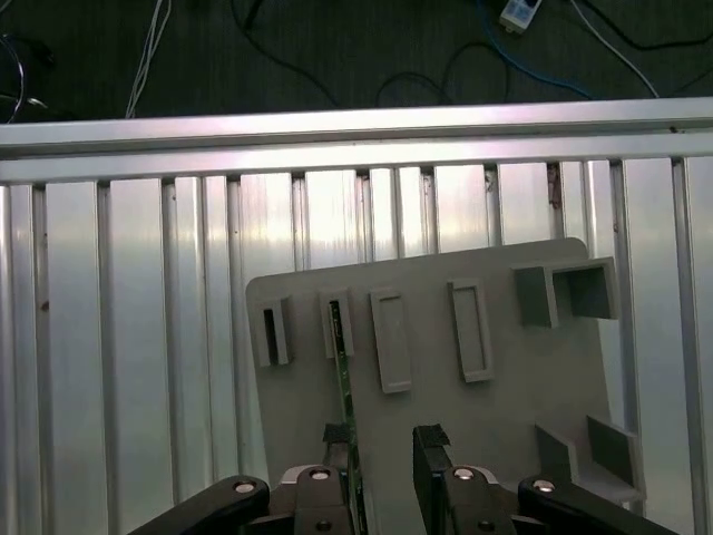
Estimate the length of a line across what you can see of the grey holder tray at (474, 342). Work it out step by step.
Real span ≈ 20.5 cm
Edges: (262, 414), (602, 371)
Apparent span = sqrt((602 - 262)^2 + (414 - 371)^2) = 343 px
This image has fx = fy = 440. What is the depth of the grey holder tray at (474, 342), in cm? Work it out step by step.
Distance = focal length * real span / apparent span = 440 * 20.5 / 343 = 26.3 cm
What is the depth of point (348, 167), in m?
0.272
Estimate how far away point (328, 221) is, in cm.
27.1
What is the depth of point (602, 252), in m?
0.272
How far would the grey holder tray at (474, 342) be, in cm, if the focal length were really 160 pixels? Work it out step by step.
Distance = focal length * real span / apparent span = 160 * 20.5 / 343 = 9.6 cm
